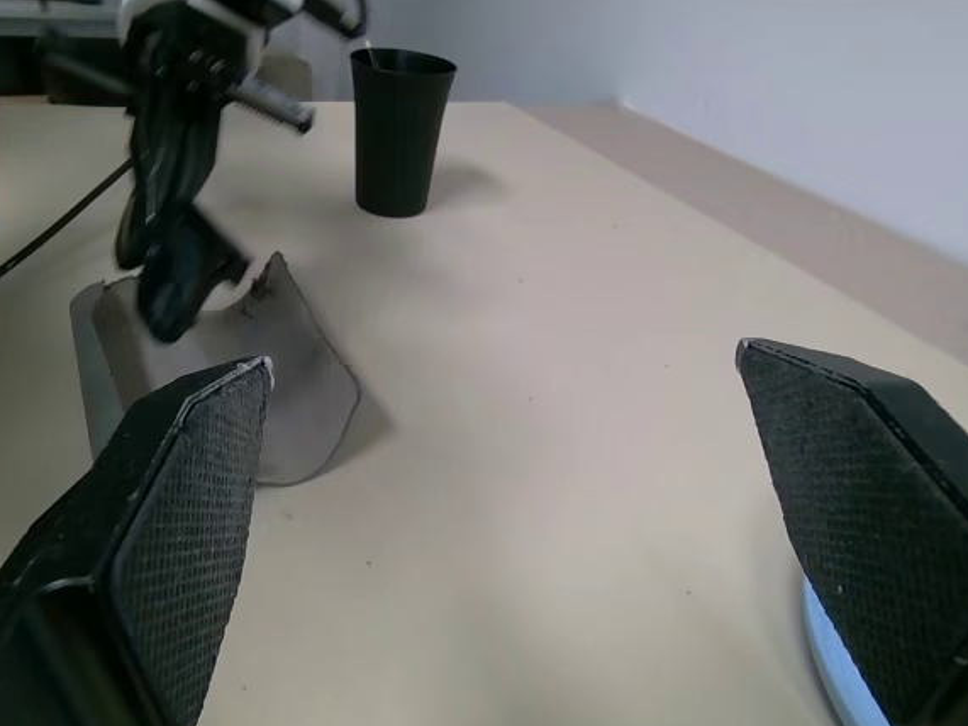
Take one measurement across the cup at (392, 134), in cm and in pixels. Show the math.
True size ~ 6.4 cm
Opposite edges: (356, 134), (438, 134)
Size in pixels = 438 - 356 = 82 px
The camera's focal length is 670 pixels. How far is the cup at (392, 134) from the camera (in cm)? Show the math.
Distance = focal length * true size / size in pixels = 670 * 6.4 / 82 = 52.3 cm
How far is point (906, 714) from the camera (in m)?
0.065
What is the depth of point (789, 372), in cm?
8.7
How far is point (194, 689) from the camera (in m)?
0.069
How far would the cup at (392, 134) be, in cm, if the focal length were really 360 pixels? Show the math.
Distance = focal length * true size / size in pixels = 360 * 6.4 / 82 = 28.1 cm
